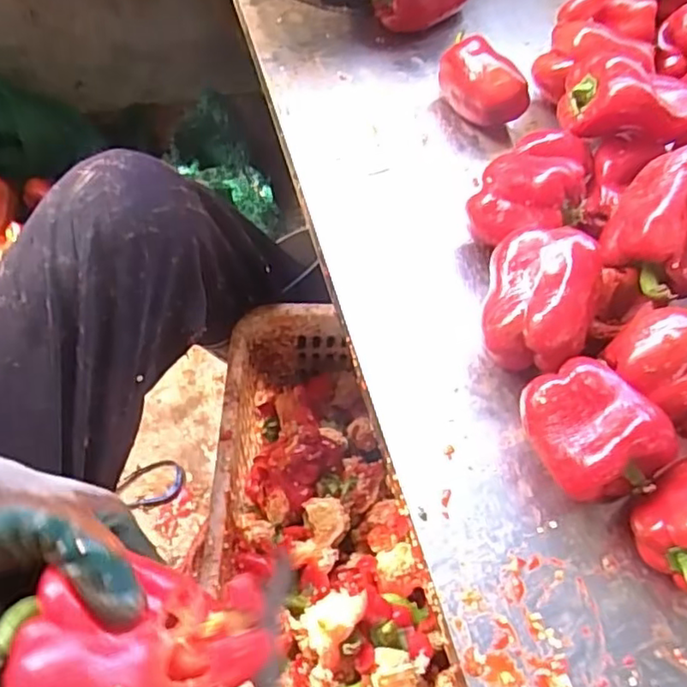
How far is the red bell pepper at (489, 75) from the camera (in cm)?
65.4
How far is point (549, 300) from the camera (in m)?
0.47
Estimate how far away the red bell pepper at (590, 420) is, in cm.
46.2
